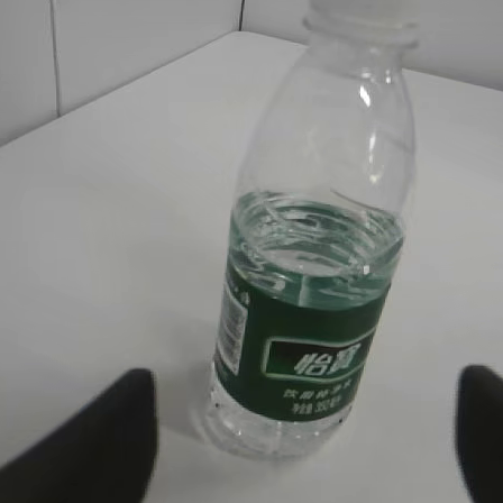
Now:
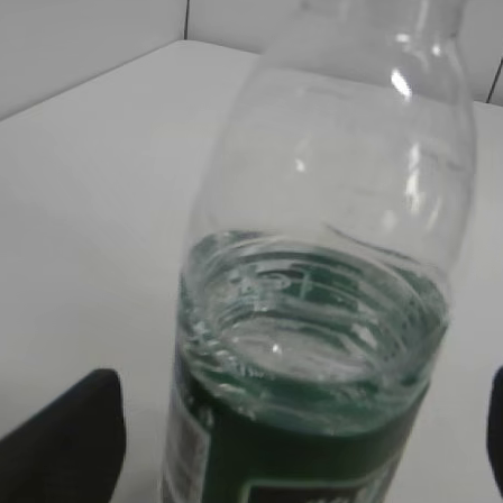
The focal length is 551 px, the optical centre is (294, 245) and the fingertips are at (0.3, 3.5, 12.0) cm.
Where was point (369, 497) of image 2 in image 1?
[348, 360]
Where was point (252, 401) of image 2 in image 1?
[273, 287]
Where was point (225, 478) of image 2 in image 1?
[255, 336]
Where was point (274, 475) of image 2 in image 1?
[285, 334]
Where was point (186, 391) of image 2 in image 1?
[233, 284]
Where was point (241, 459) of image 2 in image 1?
[266, 323]
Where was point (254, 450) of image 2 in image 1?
[273, 317]
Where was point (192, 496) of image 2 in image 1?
[235, 353]
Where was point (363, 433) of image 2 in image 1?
[341, 311]
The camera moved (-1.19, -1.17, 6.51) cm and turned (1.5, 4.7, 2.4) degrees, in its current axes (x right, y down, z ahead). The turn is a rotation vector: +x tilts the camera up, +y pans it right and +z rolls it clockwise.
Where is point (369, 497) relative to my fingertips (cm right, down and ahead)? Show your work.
Same point in image 1: (348, 360)
Lens distortion: small
With the camera's turn undone = (348, 360) rotated by (-1.5, -4.7, -2.4) degrees = (308, 373)
Shift in y = 373 - 497 = -124 px
Pixels from centre = 373 - 245 = 128 px
Depth = (focal length * move down - pixels from centre * move ahead) / shift = (551 * (-1.17) - 128 * 6.51) / (-124) = (-644.67 - 833.28) / (-124) = -1477.95 / (-124) = 11.9 cm
Right of the camera = (x - centre x) * depth / focal length = (369 - 294) * 11.9 / 551 = 1.6 cm
Down from the camera = (y - centre y) * depth / focal length = (497 - 245) * 11.9 / 551 = 5.4 cm
From the fingertips = (right, down, depth) - fingertips = (1.6, 5.4, 11.9) - (0.3, 3.5, 12.0) = (1.3, 1.9, -0.1) cm
Would the fingertips close on that exact spot? maybe
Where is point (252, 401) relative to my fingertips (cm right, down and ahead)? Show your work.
Same point in image 1: (273, 287)
Lens distortion: small
With the camera's turn undone = (273, 287) rotated by (-1.5, -4.7, -2.4) degrees = (230, 304)
Shift in y = 304 - 401 = -97 px
Pixels from centre = 304 - 245 = 59 px
Depth = (focal length * move down - pixels from centre * move ahead) / shift = (551 * (-1.17) - 59 * 6.51) / (-97) = (-644.67 - 384.09) / (-97) = -1028.76 / (-97) = 10.6 cm
Right of the camera = (x - centre x) * depth / focal length = (252 - 294) * 10.6 / 551 = -0.8 cm
Down from the camera = (y - centre y) * depth / focal length = (401 - 245) * 10.6 / 551 = 3.0 cm
From the fingertips = (right, down, depth) - fingertips = (-0.8, 3.0, 10.6) - (0.3, 3.5, 12.0) = (-1.1, -0.5, -1.4) cm
Would the fingertips close on that exact spot? maybe
